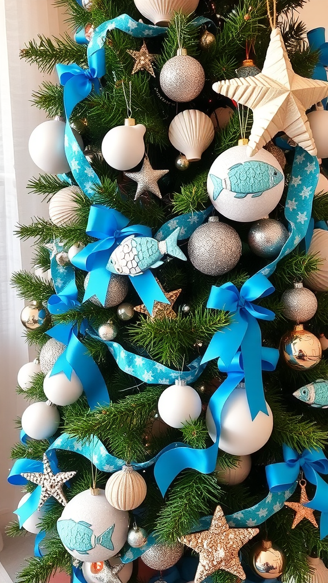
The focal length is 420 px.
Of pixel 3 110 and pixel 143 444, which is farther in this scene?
pixel 3 110

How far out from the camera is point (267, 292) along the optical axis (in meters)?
0.50

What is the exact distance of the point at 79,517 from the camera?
0.55m

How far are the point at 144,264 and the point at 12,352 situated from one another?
789 millimetres

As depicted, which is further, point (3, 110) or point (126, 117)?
point (3, 110)

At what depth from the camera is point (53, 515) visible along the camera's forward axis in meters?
0.66

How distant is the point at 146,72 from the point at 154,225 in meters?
0.22

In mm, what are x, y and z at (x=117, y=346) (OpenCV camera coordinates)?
(-66, 78, 588)

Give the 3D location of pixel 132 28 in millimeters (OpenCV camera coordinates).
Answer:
(-42, -351, 555)

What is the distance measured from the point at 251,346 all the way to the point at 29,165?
874 mm

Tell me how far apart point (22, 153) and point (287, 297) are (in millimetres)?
855

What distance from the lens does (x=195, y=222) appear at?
56 centimetres

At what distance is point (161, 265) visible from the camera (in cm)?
55

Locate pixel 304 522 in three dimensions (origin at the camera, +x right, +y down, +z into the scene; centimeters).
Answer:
(20, 33, 60)

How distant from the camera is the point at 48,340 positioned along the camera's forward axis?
703mm

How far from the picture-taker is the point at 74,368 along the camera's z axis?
1.97 ft

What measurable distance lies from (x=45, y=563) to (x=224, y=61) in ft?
2.49

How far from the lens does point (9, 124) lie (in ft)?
3.59

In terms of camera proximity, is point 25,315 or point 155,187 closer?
point 155,187

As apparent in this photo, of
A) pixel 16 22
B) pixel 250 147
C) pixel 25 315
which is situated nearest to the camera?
pixel 250 147

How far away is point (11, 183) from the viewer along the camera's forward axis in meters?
1.12

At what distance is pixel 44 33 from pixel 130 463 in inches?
44.7

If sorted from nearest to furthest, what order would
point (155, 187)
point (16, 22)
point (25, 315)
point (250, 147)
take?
1. point (250, 147)
2. point (155, 187)
3. point (25, 315)
4. point (16, 22)
